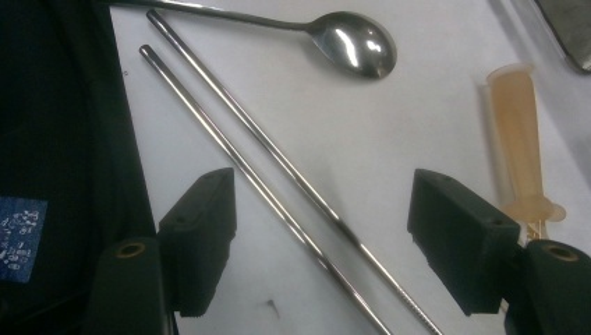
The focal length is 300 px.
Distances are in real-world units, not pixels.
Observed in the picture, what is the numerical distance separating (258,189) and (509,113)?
13.5 cm

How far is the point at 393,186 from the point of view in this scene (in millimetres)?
158

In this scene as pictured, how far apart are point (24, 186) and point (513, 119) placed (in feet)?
0.916

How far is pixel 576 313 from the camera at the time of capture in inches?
1.97

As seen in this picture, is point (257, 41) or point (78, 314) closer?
point (257, 41)

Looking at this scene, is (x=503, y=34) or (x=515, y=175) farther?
(x=503, y=34)

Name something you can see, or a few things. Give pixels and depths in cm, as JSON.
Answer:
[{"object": "steel chopsticks", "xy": [292, 173], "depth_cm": 15.9}]

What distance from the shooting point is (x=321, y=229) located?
15.3cm

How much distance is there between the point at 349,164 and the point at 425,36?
0.296 ft

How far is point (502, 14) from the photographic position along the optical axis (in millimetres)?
179

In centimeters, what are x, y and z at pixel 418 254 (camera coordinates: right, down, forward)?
(6.2, 4.3, 15.0)

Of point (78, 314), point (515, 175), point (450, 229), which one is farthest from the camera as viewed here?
point (78, 314)

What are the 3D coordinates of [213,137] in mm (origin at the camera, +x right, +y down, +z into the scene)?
(-43, -17, 163)

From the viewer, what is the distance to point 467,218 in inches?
2.86

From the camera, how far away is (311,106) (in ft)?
0.548

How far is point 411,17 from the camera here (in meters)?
0.179

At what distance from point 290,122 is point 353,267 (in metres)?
0.082

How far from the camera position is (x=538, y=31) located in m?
0.177
